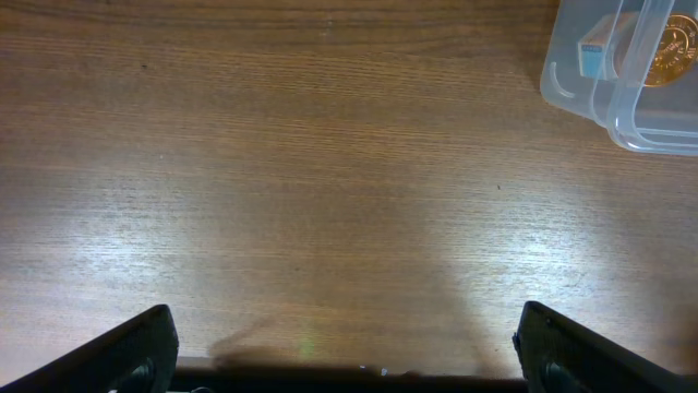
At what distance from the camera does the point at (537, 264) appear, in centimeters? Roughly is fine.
Approximately 31 centimeters.
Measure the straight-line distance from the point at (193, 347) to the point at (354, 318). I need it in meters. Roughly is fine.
Approximately 0.16 meters.
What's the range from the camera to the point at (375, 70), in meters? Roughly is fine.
Approximately 0.25 meters.
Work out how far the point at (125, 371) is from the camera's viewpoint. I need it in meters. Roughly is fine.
Approximately 0.07 meters.
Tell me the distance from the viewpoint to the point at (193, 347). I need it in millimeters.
Approximately 348 millimeters.
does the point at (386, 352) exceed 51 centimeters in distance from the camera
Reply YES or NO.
NO.
